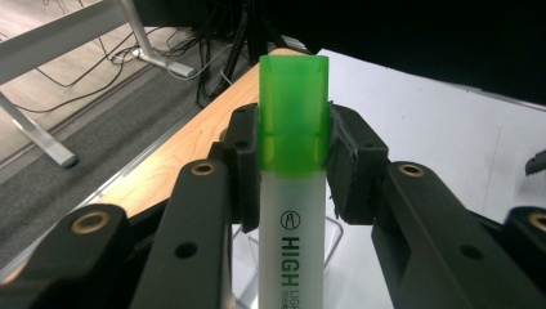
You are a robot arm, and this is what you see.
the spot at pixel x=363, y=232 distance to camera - 293 millimetres.
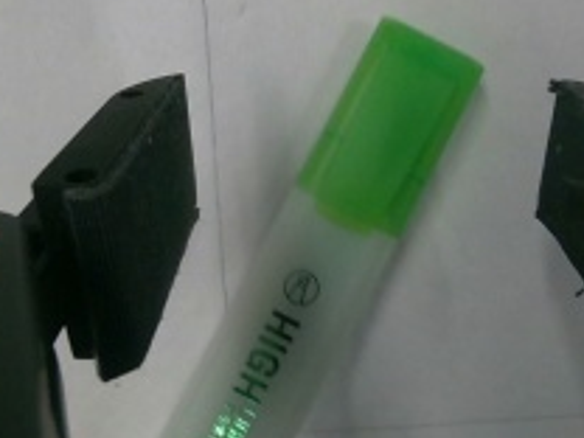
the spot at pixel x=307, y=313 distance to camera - 125 millimetres.
